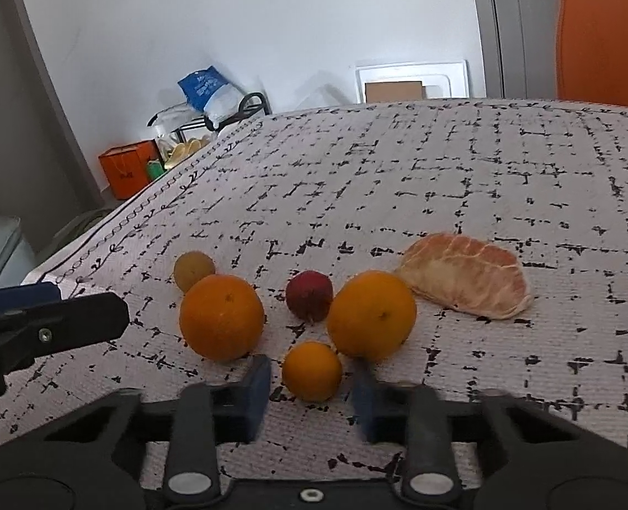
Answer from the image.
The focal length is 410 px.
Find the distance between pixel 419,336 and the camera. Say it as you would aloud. seven inches
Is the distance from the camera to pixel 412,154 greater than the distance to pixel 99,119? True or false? false
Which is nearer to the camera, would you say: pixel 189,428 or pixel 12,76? pixel 189,428
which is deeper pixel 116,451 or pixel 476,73 pixel 476,73
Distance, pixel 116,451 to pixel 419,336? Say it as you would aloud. six inches
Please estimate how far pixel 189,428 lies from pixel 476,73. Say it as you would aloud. sixty-seven inches
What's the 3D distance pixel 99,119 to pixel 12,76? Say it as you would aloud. twenty-eight inches
